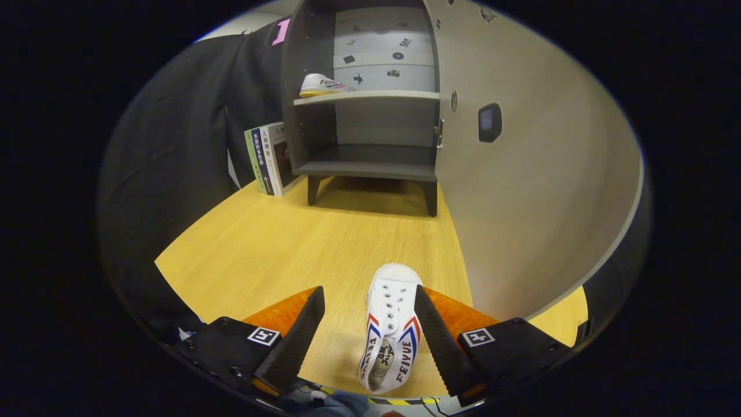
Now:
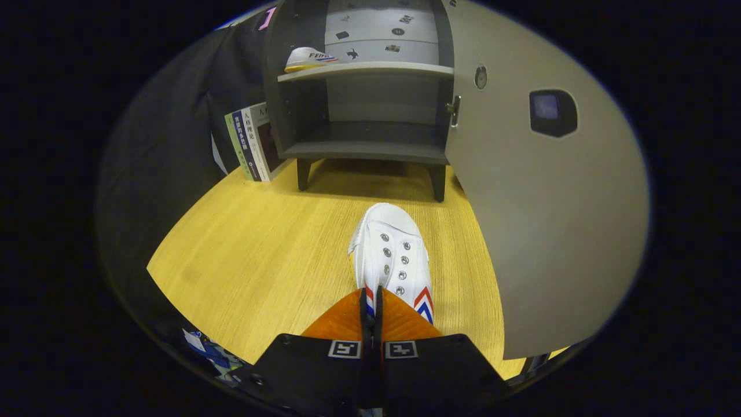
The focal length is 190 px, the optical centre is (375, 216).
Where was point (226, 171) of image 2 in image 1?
[239, 185]
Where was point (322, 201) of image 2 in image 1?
[328, 215]
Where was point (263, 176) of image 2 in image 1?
[276, 191]
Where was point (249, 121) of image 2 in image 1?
[267, 139]
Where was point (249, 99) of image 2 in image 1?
[265, 117]
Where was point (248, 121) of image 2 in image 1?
[266, 139]
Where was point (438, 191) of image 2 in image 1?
[431, 207]
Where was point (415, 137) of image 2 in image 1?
[413, 159]
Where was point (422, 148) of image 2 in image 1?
[417, 168]
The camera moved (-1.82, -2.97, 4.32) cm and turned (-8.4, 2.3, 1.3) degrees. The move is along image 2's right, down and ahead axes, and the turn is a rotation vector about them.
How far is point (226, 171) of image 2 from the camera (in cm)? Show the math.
Match in image 1: (239, 185)
Lens distortion: too large to triangulate
Depth by eye ≈ 72.4 cm
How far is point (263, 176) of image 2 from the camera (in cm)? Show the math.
Match in image 1: (276, 191)
Lens distortion: too large to triangulate
Depth by eye ≈ 46.1 cm
